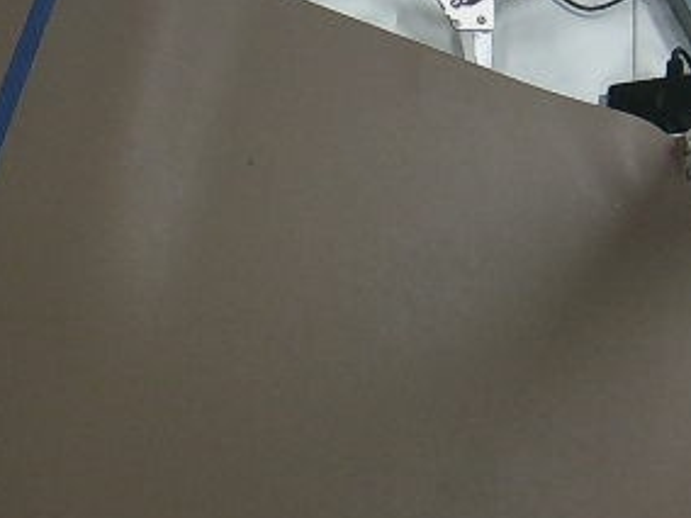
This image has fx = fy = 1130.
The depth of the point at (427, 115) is 24in.
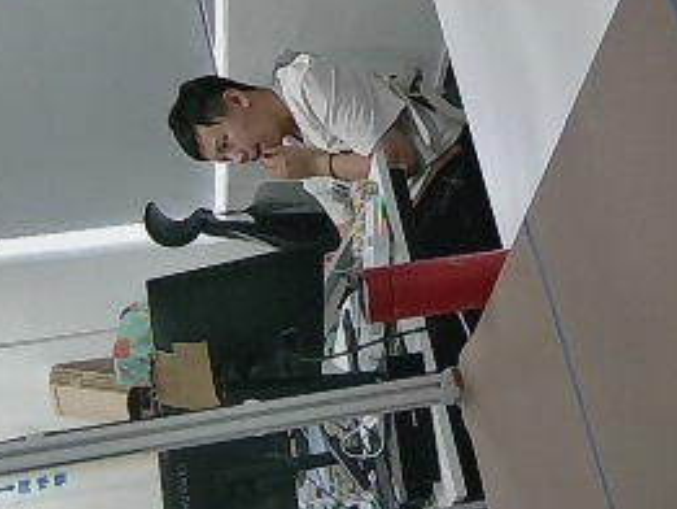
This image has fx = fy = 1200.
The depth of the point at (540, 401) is 47in.
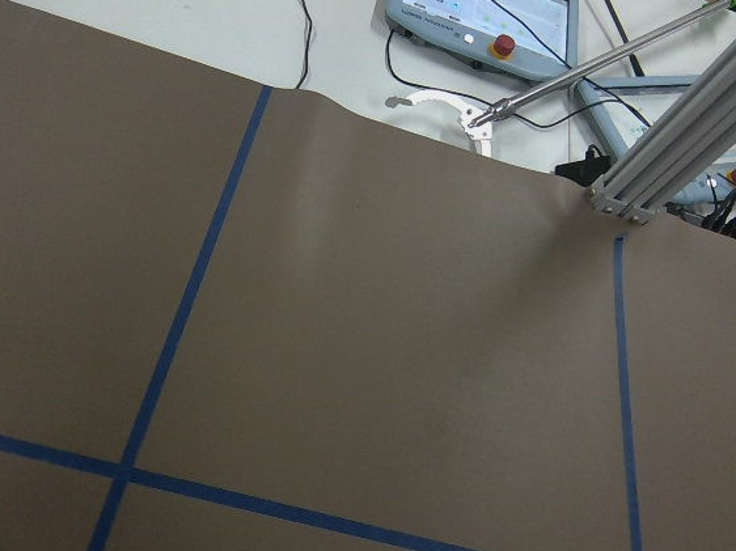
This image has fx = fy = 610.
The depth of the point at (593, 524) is 19in.
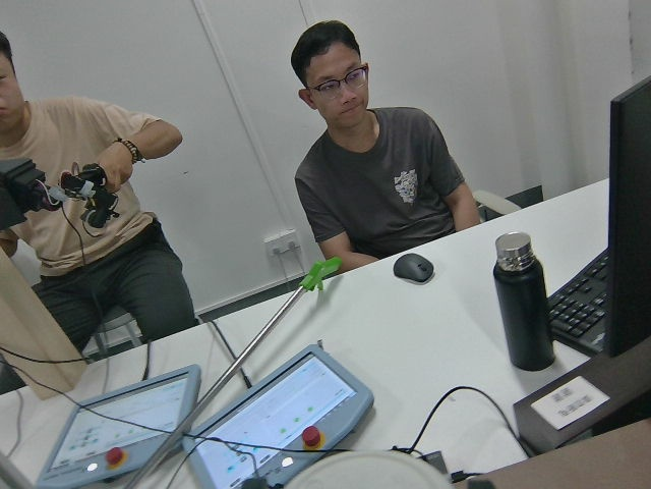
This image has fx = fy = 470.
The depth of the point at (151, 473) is 33in.
